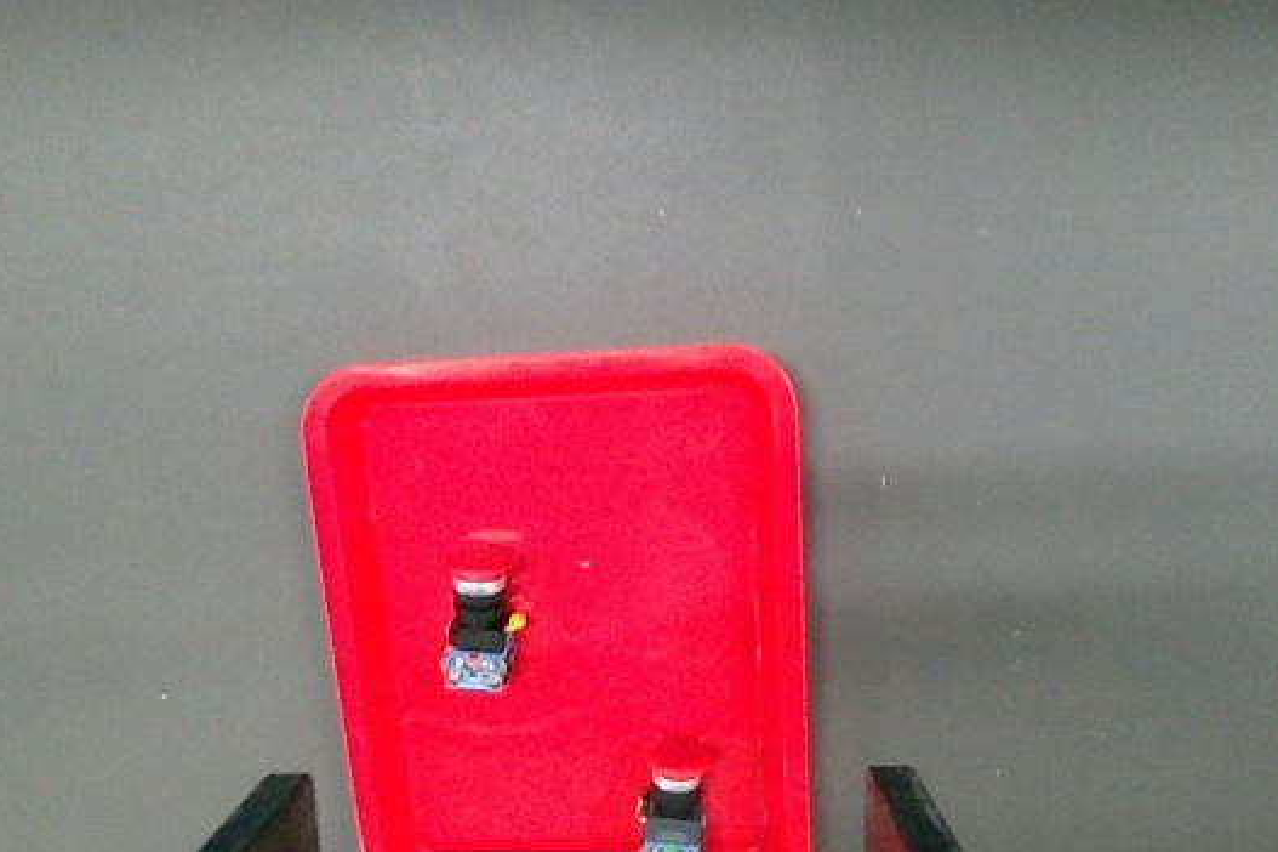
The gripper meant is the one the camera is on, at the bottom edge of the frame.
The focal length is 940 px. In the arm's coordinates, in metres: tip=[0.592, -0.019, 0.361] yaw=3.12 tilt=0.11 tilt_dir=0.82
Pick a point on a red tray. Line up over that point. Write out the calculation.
Red tray: pixel (639, 472)
Going straight down, the gripper lands at: (686, 474)
Gap right in the picture ≈ -0.026 m
Gap up in the picture ≈ 0.001 m
Picture right, in the arm's axes = (cos(yaw), sin(yaw)) = (cos(3.12), sin(3.12)) = (-1.000, 0.022)
Picture up, in the arm's axes = (-sin(yaw), cos(yaw)) = (-0.022, -1.000)
Move = gap right × picture right + gap up × picture up = -0.026 × (-1.000, 0.022) + 0.001 × (-0.022, -1.000) = (0.026, -0.002) m
Goal = tip + move = (0.592, -0.019) + (0.026, -0.002) = (0.618, -0.021) m
Distance to move = √(0.026² + (-0.002)²) = 0.026 m
Already lined up (within 0.02 m)? 0.026 ≥ 0.02, so no
